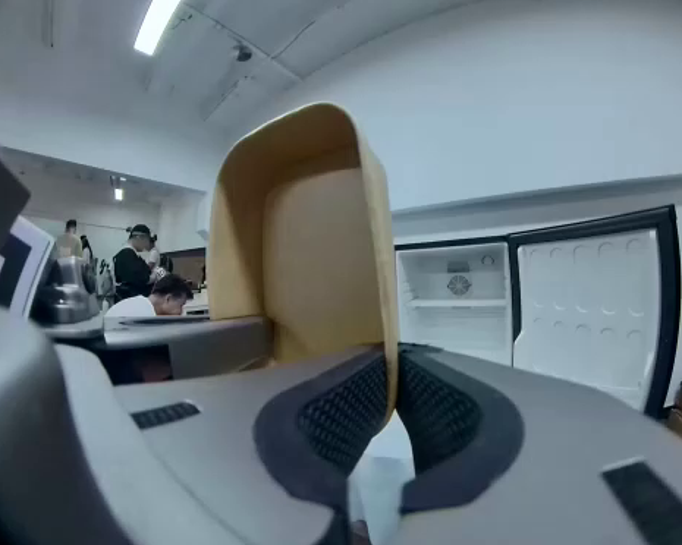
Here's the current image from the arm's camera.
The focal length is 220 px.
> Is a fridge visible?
Yes
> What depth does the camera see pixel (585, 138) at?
About 53.8 cm
